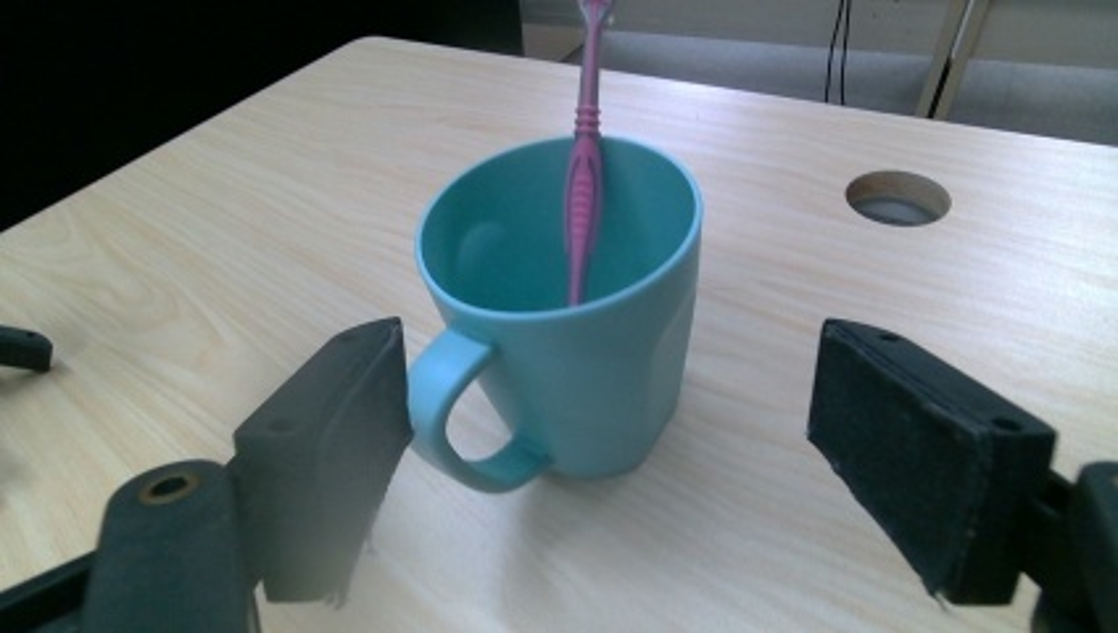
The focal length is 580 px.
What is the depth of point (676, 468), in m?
0.22
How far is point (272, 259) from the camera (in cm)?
35.0
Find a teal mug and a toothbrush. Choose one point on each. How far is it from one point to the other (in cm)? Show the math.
Teal mug: at (576, 367), depth ≈ 15.9 cm
Toothbrush: at (584, 172), depth ≈ 19.4 cm
Offset across the image ≈ 6.3 cm
Depth offset = 19.4 - 15.9 = 3.5 cm
Straight-line distance = √(offset across the image² + depth offset²) = √(6.3² + 3.5²) = 7.2 cm
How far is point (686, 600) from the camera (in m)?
0.19
